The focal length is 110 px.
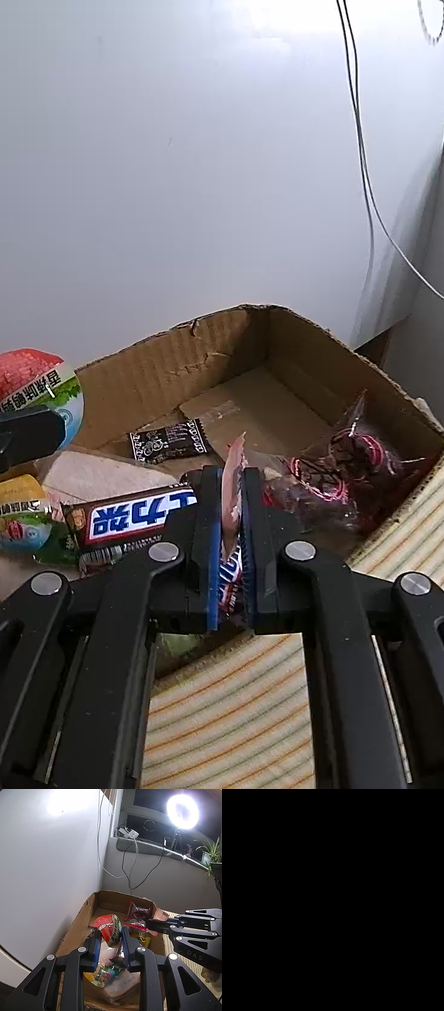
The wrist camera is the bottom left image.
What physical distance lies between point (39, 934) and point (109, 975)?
13.1 centimetres

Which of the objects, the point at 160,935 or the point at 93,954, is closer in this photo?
the point at 93,954

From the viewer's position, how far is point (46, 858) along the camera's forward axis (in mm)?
131

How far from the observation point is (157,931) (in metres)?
0.14

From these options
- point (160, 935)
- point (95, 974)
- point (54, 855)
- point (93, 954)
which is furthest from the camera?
point (160, 935)

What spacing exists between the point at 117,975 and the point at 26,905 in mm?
165

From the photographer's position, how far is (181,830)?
88.9cm

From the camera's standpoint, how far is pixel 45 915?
156 millimetres

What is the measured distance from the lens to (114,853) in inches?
22.31

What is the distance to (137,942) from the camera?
0.09m

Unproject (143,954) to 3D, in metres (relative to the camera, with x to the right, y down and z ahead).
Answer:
(0.025, 0.042, 0.070)

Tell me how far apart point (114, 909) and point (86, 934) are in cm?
11.5

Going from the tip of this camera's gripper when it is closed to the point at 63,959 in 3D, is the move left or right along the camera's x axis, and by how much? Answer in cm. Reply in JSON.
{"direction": "left", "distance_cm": 3.9}

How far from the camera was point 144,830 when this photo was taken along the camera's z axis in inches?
43.23

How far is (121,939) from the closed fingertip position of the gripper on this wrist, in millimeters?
21

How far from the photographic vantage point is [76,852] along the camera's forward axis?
8.97 inches

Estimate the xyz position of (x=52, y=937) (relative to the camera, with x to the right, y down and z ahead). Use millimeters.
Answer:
(-123, 77, 184)

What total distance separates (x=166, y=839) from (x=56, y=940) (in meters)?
0.78

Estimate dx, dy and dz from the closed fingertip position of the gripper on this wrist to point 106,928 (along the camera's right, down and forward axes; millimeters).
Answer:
(-5, -9, -26)

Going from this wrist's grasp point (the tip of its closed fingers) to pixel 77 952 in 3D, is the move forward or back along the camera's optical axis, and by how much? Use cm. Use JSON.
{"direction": "back", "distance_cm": 5.7}

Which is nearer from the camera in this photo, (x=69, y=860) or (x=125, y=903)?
(x=69, y=860)

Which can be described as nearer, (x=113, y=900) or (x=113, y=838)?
(x=113, y=900)

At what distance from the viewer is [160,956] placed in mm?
71

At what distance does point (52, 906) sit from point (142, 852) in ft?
1.76

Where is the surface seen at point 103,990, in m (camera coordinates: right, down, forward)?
(-0.011, 0.131, 0.110)

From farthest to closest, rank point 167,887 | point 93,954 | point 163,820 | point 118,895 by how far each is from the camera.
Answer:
point 163,820, point 167,887, point 118,895, point 93,954

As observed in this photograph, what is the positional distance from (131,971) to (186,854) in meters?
1.39
